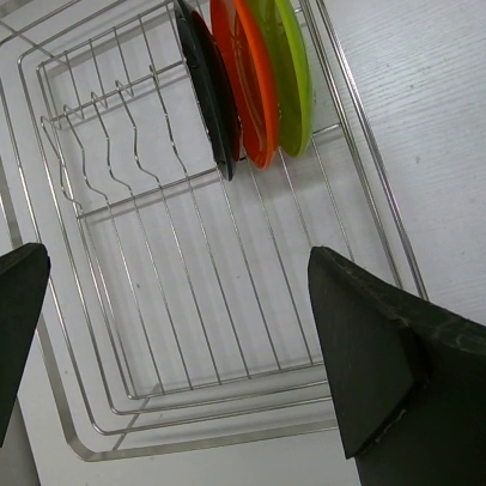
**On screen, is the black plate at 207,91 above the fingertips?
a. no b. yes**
b

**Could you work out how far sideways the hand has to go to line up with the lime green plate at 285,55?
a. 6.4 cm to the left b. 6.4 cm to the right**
b

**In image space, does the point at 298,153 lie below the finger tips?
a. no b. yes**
a

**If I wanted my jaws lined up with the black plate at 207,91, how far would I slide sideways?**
1.5 cm to the right

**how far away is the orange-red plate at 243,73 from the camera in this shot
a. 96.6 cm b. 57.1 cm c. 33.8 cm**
c

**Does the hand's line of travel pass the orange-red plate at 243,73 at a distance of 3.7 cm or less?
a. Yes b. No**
b

